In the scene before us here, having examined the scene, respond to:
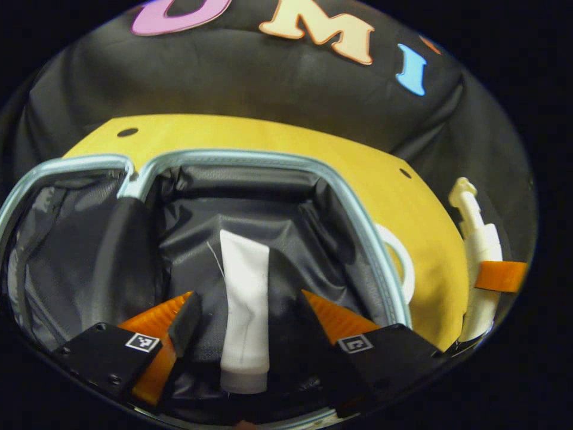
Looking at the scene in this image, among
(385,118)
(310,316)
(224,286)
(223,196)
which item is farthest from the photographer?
(385,118)

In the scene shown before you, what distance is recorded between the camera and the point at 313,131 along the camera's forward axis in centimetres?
53.8

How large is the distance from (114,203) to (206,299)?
0.413ft

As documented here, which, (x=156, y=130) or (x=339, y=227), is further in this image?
(x=156, y=130)

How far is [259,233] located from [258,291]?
74 millimetres

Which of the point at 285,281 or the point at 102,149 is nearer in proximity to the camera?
the point at 285,281

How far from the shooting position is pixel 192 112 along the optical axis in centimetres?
41.0

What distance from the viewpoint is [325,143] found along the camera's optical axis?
19.52 inches

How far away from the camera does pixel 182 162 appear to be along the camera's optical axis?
0.563 feet

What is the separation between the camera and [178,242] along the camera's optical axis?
0.165m

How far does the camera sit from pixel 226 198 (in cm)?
21.5

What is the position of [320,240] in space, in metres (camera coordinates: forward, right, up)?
(0.219, 0.041, -0.033)

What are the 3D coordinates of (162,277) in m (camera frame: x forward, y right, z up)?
(0.133, -0.106, -0.063)

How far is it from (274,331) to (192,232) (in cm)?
13.6

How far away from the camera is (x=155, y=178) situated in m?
0.154

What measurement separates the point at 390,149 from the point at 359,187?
1.425 ft

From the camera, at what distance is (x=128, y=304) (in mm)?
80

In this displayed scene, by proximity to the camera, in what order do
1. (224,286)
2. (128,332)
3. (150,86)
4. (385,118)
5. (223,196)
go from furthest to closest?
(385,118)
(150,86)
(223,196)
(224,286)
(128,332)

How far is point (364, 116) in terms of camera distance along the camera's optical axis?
0.512 m

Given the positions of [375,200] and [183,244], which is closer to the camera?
[183,244]

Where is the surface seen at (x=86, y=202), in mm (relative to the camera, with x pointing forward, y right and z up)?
(125, -221, 19)

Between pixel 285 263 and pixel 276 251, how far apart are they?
18 mm

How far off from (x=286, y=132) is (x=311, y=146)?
0.286ft
